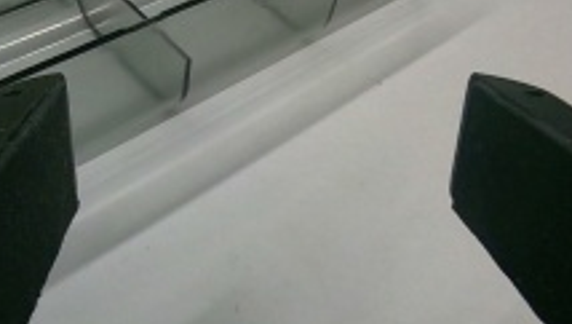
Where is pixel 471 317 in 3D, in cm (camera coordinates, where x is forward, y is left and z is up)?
(15.1, -4.6, -3.8)

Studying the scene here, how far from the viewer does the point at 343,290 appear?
0.148 meters

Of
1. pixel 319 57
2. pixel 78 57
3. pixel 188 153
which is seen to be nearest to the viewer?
pixel 78 57

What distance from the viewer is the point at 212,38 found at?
0.153 meters

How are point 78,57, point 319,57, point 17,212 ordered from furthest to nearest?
point 319,57 > point 78,57 > point 17,212

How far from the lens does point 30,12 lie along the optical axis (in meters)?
0.185

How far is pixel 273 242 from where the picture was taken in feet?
0.502

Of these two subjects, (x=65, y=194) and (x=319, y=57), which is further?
(x=319, y=57)

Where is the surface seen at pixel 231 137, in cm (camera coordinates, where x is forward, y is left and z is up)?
(17.2, 1.7, 0.7)

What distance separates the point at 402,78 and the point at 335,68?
0.023m

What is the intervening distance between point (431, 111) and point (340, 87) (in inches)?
1.20

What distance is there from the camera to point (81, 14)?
0.187 meters

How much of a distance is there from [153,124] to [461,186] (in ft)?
0.307

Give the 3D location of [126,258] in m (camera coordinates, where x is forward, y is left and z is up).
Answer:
(0.142, 0.040, -0.024)

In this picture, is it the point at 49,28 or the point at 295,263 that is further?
the point at 49,28

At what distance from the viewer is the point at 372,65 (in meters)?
0.204

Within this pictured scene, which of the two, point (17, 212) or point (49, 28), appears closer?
point (17, 212)

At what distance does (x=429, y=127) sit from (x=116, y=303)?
111 millimetres

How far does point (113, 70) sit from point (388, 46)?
11.3 centimetres

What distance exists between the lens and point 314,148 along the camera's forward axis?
176 mm

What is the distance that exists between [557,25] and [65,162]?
0.210 m

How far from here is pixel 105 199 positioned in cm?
15.1

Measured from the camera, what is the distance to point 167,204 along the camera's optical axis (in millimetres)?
154
